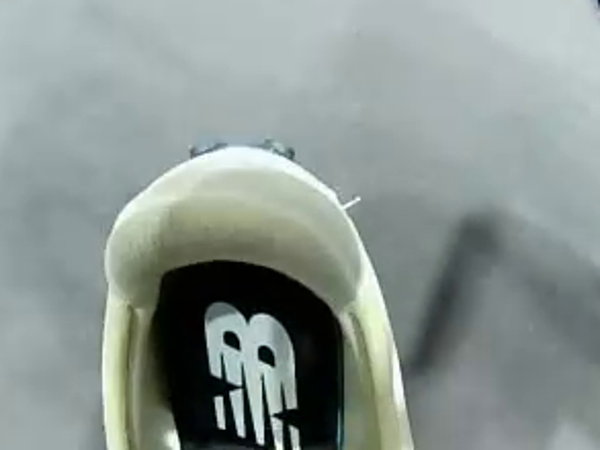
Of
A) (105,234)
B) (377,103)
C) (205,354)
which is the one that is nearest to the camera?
(205,354)

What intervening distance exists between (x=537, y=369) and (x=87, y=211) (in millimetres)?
231

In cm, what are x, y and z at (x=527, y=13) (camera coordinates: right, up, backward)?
(13.7, 14.0, -22.2)

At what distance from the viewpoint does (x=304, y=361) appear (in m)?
0.130

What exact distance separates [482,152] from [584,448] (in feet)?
0.592

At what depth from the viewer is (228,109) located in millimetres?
189

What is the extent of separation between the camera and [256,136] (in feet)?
0.619

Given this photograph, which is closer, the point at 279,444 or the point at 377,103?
the point at 279,444

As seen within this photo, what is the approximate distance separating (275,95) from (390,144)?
56 mm

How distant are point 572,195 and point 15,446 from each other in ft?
1.038

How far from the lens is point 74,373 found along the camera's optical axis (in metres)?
0.165

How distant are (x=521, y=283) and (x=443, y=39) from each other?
133 millimetres

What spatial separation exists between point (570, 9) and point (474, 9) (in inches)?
3.47

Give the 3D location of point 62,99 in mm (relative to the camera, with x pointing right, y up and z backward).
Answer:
(-112, 65, -181)

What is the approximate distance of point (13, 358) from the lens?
0.530 ft

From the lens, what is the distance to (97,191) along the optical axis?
17.7 centimetres

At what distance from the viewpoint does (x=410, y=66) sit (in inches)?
8.02

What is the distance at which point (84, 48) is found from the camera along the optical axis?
0.186 meters

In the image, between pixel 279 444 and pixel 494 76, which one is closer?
pixel 279 444

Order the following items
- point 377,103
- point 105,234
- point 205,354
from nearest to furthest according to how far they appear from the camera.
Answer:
point 205,354 → point 105,234 → point 377,103

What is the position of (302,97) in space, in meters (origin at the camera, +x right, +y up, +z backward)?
(0.001, 0.059, -0.194)

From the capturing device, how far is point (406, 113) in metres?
0.199

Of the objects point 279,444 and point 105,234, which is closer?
point 279,444
